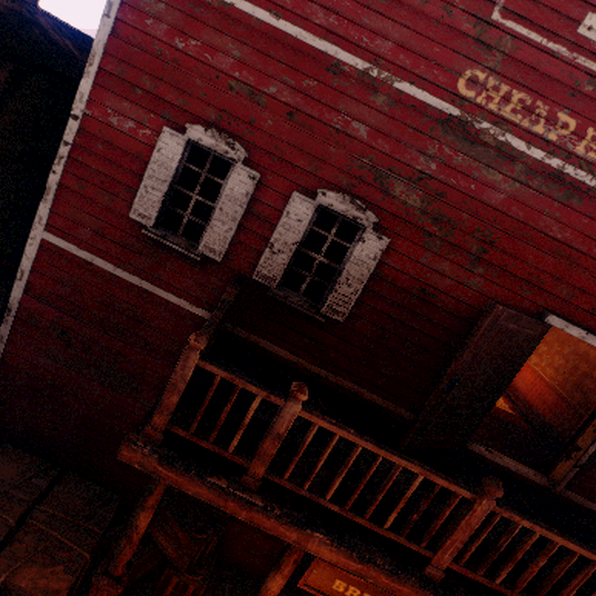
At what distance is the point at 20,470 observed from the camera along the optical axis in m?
7.09

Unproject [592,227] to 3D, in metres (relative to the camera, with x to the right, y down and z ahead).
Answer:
(3.83, -0.93, 6.93)

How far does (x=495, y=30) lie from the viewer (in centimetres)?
637

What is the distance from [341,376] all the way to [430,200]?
2.84 meters

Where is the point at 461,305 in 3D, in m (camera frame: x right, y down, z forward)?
(2.28, 0.12, 7.26)

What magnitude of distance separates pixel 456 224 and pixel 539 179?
3.76 feet

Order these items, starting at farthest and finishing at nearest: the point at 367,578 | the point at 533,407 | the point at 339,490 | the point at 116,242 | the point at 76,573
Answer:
the point at 533,407
the point at 116,242
the point at 76,573
the point at 339,490
the point at 367,578

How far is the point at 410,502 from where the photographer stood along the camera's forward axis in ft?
18.7

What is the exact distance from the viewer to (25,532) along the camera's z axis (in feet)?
20.5

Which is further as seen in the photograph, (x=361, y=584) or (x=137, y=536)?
(x=137, y=536)

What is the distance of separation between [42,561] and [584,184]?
8.55 m

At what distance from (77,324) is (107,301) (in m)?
0.65

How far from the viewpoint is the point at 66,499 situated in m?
7.05

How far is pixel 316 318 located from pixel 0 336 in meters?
5.10

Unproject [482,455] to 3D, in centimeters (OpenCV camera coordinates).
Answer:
(279, 242, 783)

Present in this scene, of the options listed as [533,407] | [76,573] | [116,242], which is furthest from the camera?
[533,407]

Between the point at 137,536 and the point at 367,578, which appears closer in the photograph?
the point at 367,578

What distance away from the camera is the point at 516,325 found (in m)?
6.62

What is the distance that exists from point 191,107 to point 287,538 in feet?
17.8

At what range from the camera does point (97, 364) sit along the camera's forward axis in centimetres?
767

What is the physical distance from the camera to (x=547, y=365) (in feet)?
37.7

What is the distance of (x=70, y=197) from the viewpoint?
23.0ft

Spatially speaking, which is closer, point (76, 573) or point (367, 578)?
point (367, 578)
